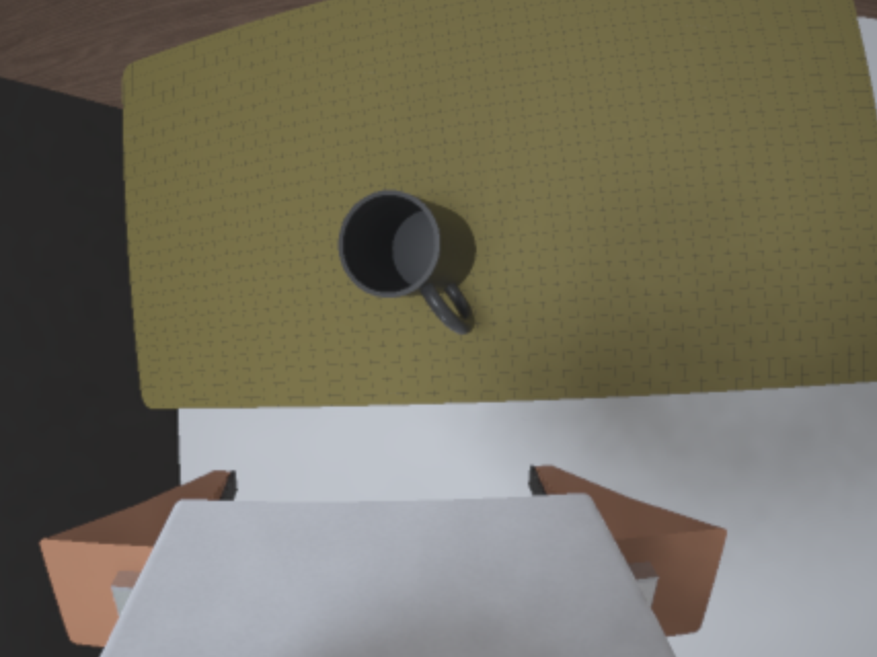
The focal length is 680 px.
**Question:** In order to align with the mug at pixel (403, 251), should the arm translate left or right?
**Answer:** Right.

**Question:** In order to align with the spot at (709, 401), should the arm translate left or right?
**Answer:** Right.

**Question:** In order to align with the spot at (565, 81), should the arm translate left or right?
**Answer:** Right.

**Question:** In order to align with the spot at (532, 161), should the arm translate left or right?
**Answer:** Right.

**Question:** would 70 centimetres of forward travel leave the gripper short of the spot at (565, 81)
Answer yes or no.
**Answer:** No.

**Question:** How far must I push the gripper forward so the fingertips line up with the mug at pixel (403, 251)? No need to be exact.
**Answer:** 35 centimetres.

